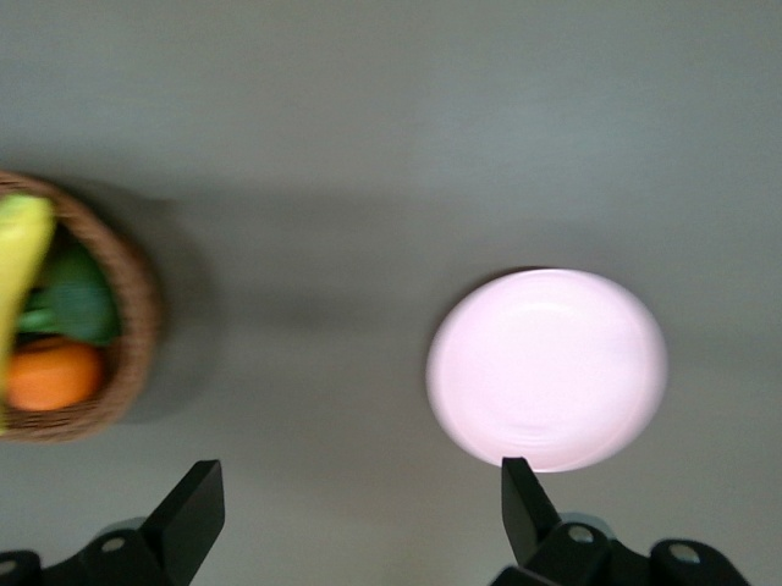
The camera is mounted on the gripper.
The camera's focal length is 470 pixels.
Q1. Lateral offset, tool tip to the brown wicker basket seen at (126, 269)?
a. 0.202 m right
b. 0.202 m left
A1. b

Q2. What depth would a depth sensor at the camera report for the long yellow banana?
a. 0.339 m
b. 0.165 m
A2. a

Q3. Horizontal and vertical move so the jaws point at the long yellow banana?
a. 0.252 m left, then 0.091 m up
b. 0.252 m left, then 0.091 m down
c. 0.252 m right, then 0.091 m up
d. 0.252 m right, then 0.091 m down
A3. a

Q4. how much up/down does the arm need to go, in the end effector's frame, to face the brown wicker basket straight on
a. 0.055 m down
b. 0.055 m up
A4. b

